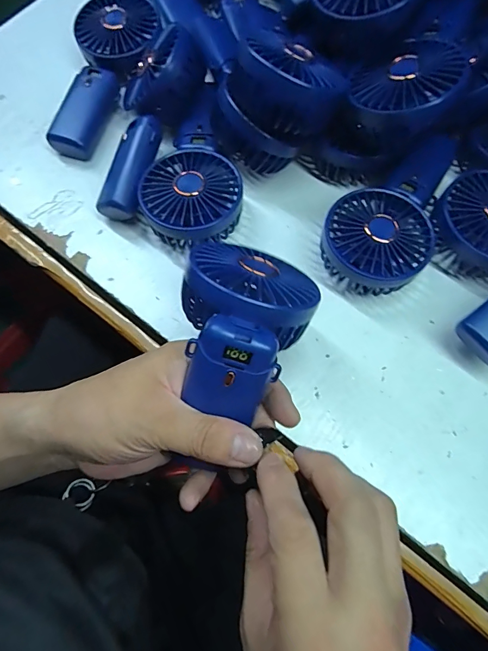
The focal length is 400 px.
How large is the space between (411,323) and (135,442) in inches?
9.66

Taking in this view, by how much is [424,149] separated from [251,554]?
34.6cm

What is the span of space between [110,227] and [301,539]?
1.026 feet

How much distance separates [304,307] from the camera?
0.23 metres

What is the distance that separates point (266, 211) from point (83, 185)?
7.03 inches

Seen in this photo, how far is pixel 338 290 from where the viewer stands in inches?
13.65

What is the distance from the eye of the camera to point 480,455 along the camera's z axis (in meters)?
0.30

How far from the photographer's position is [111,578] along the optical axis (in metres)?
0.35

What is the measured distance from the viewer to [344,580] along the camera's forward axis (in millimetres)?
159

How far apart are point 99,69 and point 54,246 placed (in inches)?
7.23

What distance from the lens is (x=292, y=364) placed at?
32.2 centimetres

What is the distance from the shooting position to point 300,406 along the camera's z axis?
0.31 meters

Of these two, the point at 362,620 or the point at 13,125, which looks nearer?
the point at 362,620

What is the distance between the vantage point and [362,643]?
14.8 cm

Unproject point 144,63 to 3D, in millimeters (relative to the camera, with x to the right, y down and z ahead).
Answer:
(-90, -238, 362)

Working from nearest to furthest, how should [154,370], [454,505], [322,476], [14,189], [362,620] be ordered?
[362,620], [322,476], [154,370], [454,505], [14,189]

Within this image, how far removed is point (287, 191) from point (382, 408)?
215mm

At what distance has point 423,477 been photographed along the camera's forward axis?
0.29 meters

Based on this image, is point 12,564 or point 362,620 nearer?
point 362,620

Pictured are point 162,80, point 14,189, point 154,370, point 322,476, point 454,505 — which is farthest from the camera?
point 14,189

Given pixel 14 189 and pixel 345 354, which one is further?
pixel 14 189

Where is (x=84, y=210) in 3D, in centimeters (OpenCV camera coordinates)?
(-15.1, -11.0, 37.8)

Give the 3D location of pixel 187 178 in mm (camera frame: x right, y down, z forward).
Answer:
(-47, -121, 329)
